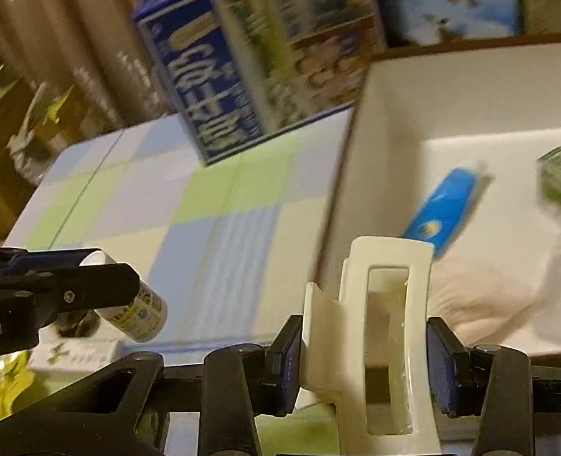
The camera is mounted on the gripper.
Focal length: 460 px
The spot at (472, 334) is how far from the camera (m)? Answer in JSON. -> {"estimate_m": 0.298}
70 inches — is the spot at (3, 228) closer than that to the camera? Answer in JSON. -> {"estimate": true}
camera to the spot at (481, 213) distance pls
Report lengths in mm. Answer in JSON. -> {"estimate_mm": 402}
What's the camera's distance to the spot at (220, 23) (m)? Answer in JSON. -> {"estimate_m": 0.503}
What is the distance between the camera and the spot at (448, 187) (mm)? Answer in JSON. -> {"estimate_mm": 409}
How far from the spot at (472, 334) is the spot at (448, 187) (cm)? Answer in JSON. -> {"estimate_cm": 15.9}
